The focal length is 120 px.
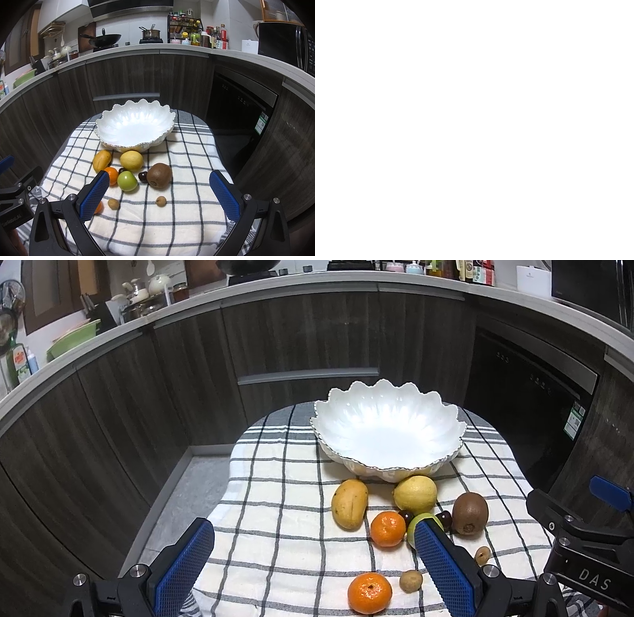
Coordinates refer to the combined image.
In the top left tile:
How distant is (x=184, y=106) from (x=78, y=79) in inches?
36.88

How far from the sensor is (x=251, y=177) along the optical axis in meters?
0.390

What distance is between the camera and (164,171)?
0.264 meters

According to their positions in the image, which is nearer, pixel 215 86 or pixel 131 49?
pixel 131 49

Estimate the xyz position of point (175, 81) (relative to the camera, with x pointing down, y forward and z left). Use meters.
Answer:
(-0.402, 0.829, -0.118)

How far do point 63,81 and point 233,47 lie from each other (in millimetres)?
1453

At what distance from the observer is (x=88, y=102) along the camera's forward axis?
3.049 feet

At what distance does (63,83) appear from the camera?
77.4 cm

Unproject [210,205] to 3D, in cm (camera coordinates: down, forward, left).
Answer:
(16.2, 23.2, -11.9)

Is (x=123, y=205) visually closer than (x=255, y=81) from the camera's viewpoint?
Yes

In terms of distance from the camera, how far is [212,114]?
0.850m

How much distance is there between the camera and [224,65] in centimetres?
57.6

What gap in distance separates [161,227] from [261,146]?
1.430ft

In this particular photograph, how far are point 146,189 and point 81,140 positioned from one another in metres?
0.331

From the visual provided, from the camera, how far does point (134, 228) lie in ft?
0.640

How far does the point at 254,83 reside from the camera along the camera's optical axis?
34.8 cm

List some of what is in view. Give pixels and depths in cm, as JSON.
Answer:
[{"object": "cloth-covered table", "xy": [192, 149], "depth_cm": 37.6}, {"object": "white scalloped bowl", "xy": [136, 125], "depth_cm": 46.9}, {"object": "lemon", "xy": [131, 160], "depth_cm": 29.0}, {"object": "dishwasher", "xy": [242, 110], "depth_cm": 46.9}, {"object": "kiwi", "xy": [159, 175], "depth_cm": 25.6}, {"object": "green fruit", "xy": [127, 180], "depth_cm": 25.0}]

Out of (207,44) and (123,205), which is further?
(207,44)
